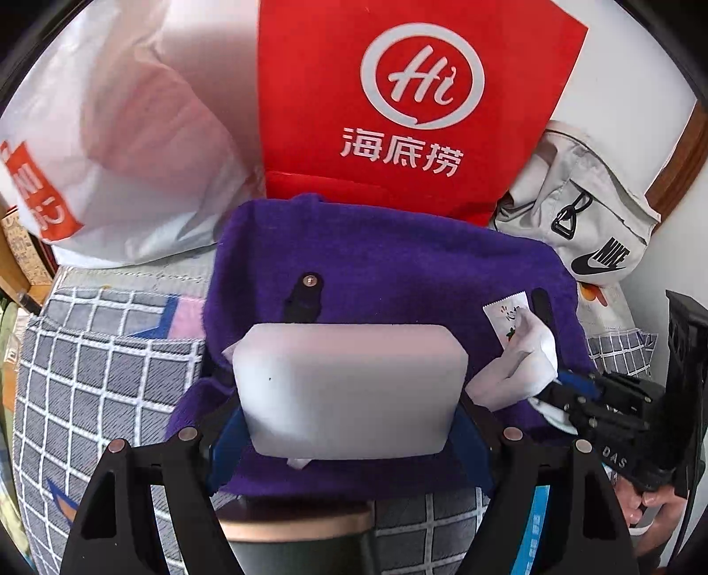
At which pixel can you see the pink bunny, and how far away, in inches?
The camera can't see the pink bunny from here.
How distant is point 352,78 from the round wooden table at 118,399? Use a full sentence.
I can't find the round wooden table in this picture.
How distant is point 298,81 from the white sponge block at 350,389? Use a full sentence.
The actual distance between the white sponge block at 350,389 and point 298,81 is close to 7.5 inches.
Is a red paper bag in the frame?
yes
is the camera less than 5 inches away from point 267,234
no
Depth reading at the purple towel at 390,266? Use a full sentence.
The camera sees the purple towel at 390,266 at a depth of 9.2 inches.
